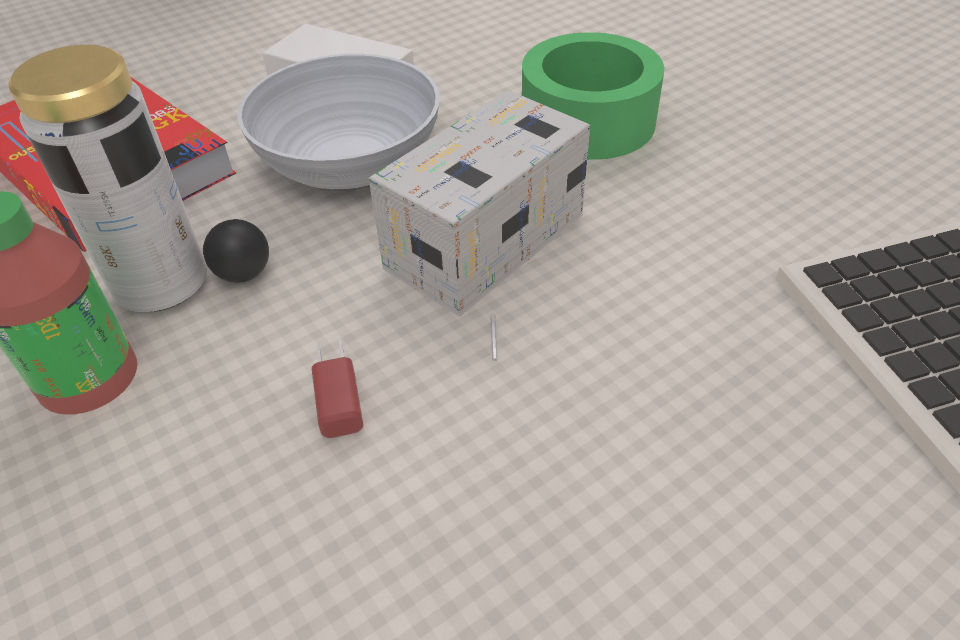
Query: Say the depth of the jar located at (110, 174).
Result: 404 millimetres
Query: What's the camera's distance to the ball located at (236, 250)?
Result: 470 millimetres
Query: What's the depth to the surface at (659, 595)?
Result: 348 millimetres
Query: Which sits closer to the camera, the surface at (438, 527) or the surface at (420, 259), in this frame?
Result: The surface at (438, 527)
Query: What is the Euclidean distance between the ball located at (236, 250) and the surface at (6, 160)?
Result: 218 millimetres
